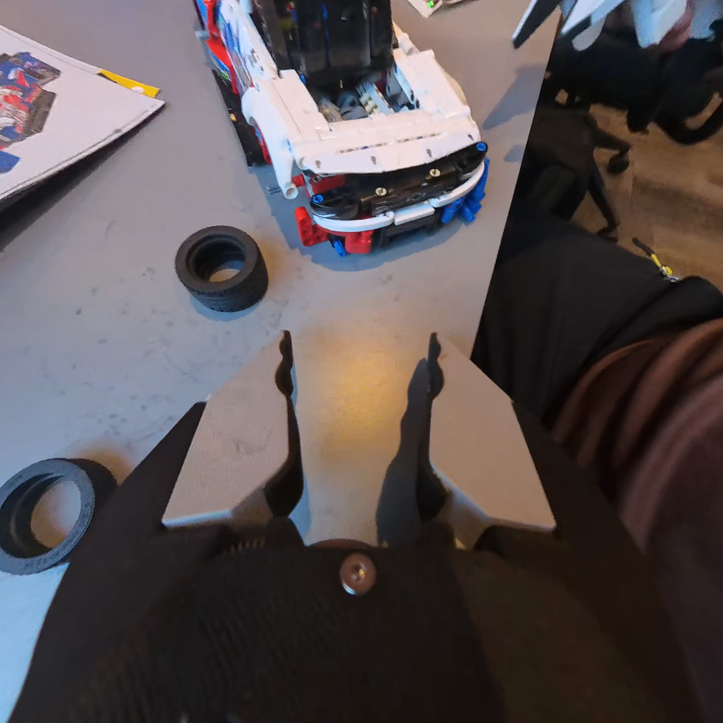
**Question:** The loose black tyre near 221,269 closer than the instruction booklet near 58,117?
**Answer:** yep

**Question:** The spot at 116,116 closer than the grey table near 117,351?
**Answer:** nope

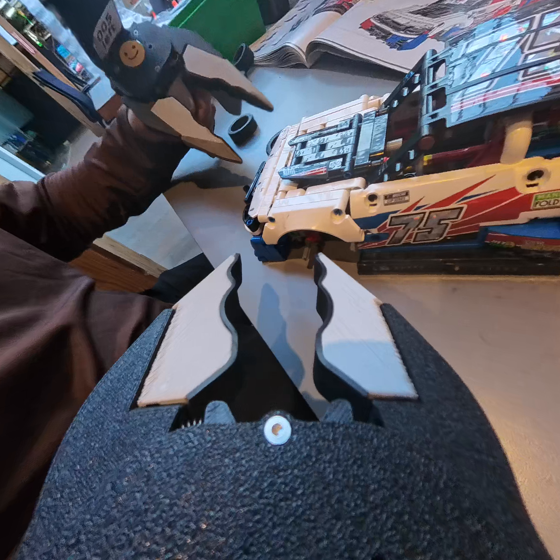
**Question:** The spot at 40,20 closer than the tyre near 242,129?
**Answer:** nope

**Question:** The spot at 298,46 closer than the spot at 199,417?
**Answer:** nope

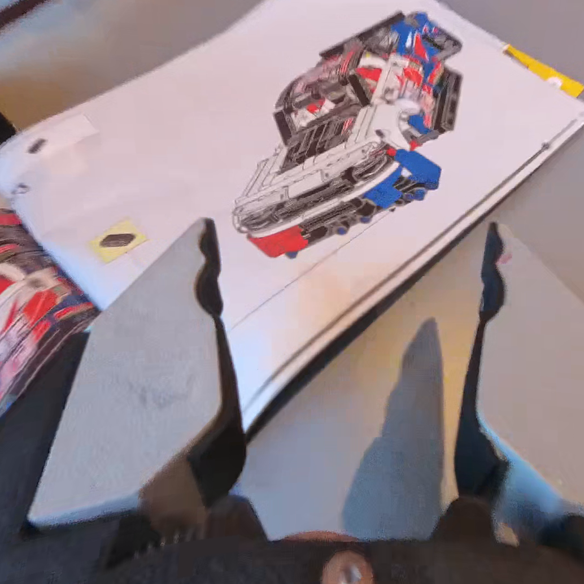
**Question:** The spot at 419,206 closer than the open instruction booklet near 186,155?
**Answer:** yep

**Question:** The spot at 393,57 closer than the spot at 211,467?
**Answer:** nope

